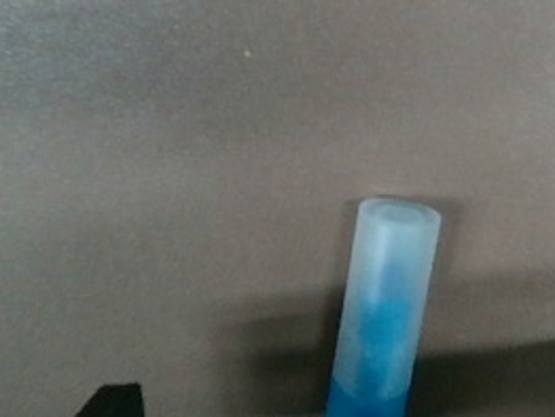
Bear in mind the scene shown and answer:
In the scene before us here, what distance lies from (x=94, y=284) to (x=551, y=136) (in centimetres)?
9.4

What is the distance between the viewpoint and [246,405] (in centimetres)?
17.6

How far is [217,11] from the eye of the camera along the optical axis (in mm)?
152

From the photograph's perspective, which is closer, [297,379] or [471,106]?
[471,106]

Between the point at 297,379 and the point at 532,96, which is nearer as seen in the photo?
the point at 532,96

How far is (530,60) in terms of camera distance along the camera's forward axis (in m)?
0.143

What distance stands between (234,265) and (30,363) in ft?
0.156

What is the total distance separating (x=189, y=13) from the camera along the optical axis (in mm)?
153

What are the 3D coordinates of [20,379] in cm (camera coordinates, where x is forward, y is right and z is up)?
(18.5, -5.1, -3.4)

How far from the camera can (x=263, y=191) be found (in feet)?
0.530

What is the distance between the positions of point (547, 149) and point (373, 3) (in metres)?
0.042

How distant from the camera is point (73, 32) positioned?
0.159m

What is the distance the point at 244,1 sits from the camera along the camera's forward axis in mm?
151

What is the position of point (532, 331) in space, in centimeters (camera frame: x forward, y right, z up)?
(16.0, 5.0, -2.4)

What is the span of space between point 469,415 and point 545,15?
8.2 centimetres

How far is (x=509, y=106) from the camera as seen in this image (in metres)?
0.147

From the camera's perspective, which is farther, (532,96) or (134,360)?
(134,360)
